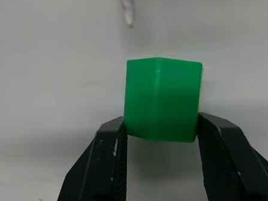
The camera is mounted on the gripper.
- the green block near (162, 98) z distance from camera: 3 inches
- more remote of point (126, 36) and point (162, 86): Point (126, 36)
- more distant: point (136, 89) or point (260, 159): Point (136, 89)
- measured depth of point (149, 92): 3 inches
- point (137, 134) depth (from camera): 3 inches
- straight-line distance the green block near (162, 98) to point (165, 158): 1 inch
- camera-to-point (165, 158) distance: 4 inches
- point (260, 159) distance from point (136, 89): 2 inches
